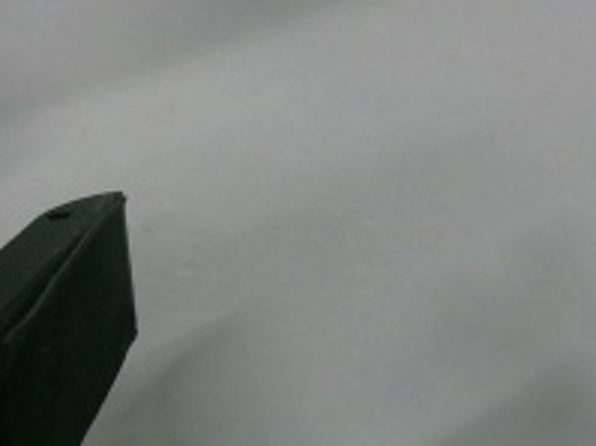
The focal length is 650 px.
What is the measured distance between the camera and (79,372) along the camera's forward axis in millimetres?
80

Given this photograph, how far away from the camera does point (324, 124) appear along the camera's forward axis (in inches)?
5.76

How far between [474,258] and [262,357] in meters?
0.045

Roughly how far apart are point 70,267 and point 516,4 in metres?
0.144

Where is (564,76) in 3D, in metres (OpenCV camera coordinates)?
(0.066, -0.036, 0.155)

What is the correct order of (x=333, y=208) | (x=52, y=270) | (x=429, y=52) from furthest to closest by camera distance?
1. (x=429, y=52)
2. (x=333, y=208)
3. (x=52, y=270)

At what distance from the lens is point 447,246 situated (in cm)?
12.7

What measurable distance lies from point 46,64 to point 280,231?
0.077 meters

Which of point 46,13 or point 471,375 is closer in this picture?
point 471,375

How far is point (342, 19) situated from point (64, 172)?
0.263 feet

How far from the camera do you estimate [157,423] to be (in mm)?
108

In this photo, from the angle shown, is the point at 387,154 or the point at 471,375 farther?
the point at 387,154

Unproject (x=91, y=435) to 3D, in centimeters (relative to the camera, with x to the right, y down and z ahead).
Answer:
(-3.3, 3.4, 10.7)

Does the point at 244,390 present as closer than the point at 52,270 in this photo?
No

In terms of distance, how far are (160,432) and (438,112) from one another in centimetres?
9.0

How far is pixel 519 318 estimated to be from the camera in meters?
0.118

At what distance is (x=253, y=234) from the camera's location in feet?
0.424

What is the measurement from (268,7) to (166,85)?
1.50 inches

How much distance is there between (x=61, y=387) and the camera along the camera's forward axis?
7.6cm

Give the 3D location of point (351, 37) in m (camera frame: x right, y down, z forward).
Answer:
(0.014, -0.048, 0.164)

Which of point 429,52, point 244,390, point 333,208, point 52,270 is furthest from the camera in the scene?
point 429,52

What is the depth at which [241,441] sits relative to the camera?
0.349 feet

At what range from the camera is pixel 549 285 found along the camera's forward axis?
12.2 centimetres
